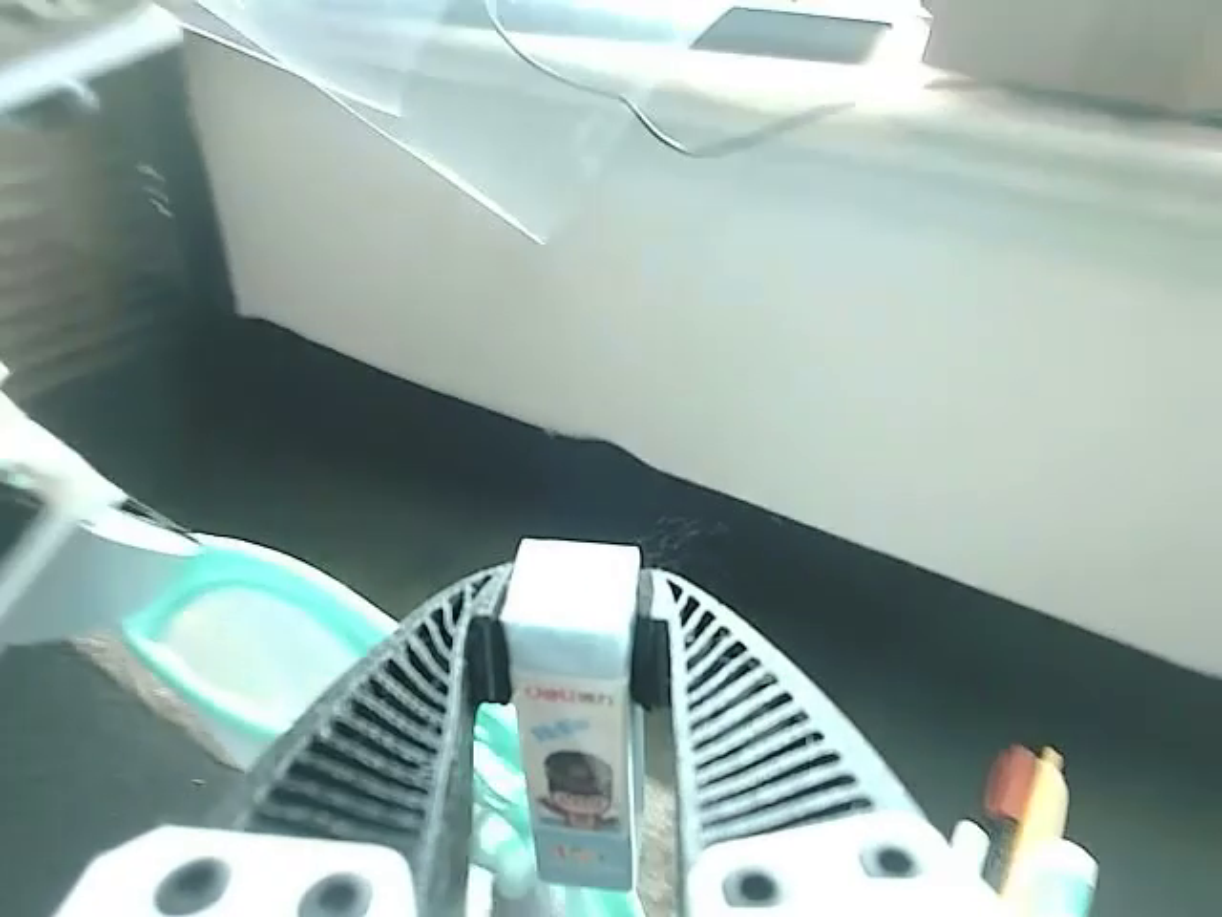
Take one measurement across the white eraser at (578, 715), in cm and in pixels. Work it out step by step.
Physical span ≈ 1.7 cm
Endpoints: (517, 714), (633, 716)
Span in the image = √((633 − 517)² + (716 − 714)²) = 116 px
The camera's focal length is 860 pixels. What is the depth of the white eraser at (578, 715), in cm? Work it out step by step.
Distance from the camera = focal length × physical span / span in the image = 860 × 1.7 / 116 = 12.6 cm
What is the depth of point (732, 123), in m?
0.455
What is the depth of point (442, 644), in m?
0.112
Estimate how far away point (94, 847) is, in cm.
40.1
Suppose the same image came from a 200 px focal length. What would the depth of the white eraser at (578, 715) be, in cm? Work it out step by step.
Distance from the camera = focal length × physical span / span in the image = 200 × 1.7 / 116 = 2.9 cm
